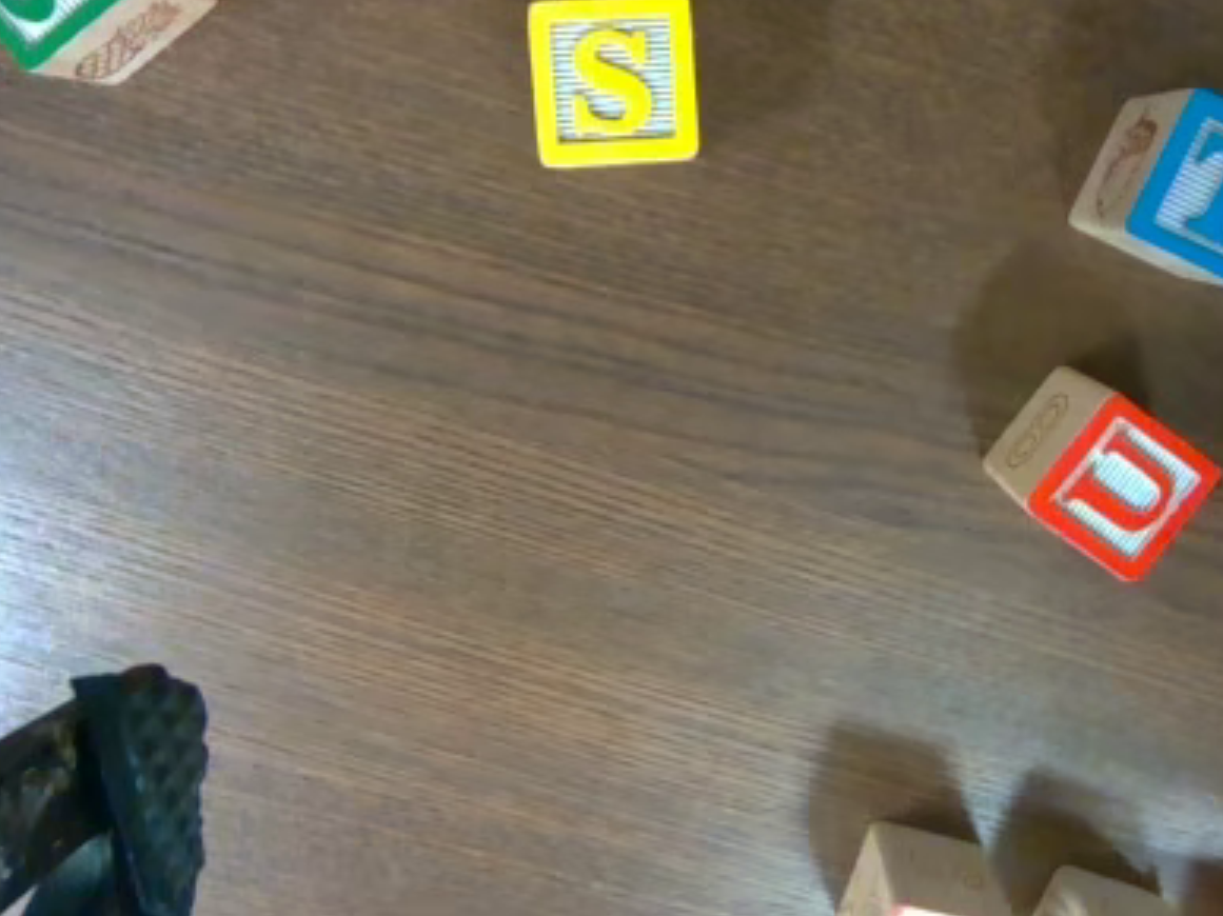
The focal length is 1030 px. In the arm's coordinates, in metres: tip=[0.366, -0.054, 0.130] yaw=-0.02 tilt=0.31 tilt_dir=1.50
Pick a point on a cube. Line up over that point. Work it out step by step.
Cube: at (1196, 197)
Going straight down, the gripper lands at: (695, 416)
Error right in the picture ≈ 0.096 m
Error up in the picture ≈ 0.050 m
Picture right, in the arm's axes = (cos(yaw), sin(yaw)) = (cos(-0.02), sin(-0.02)) = (1.000, -0.020)
Picture up, in the arm's axes = (-sin(yaw), cos(yaw)) = (0.020, 1.000)
Move = error right × picture right + error up × picture up = 0.096 × (1.000, -0.020) + 0.050 × (0.020, 1.000) = (0.097, 0.048) m
New position = tip + move = (0.366, -0.054) + (0.097, 0.048) = (0.463, -0.006) m
Distance to move = √(0.097² + 0.048²) = 0.108 m
Lined up to begin with (within 0.02 m)? 0.108 ≥ 0.02, so no
